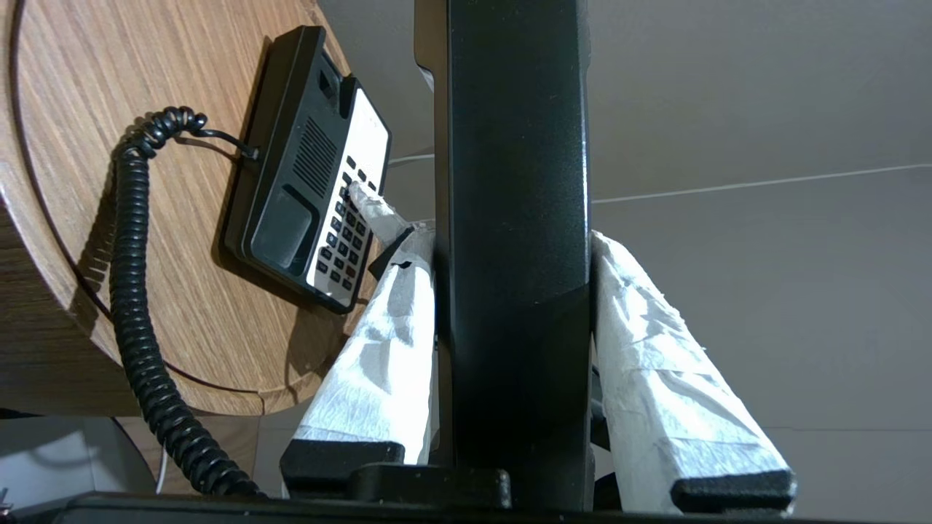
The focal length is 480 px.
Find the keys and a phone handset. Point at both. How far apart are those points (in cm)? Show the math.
Keys: pixel (345, 232), depth ≈ 43.4 cm
Phone handset: pixel (514, 145), depth ≈ 9.6 cm
Offset across the image ≈ 12.2 cm
Depth offset = 43.4 − 9.6 = 33.8 cm
Straight-line distance = √(offset across the image² + depth offset²) = √(12.2² + 33.8²) = 35.9 cm
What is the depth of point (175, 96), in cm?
31.0
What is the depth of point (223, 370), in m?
0.335
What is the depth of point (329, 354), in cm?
46.0
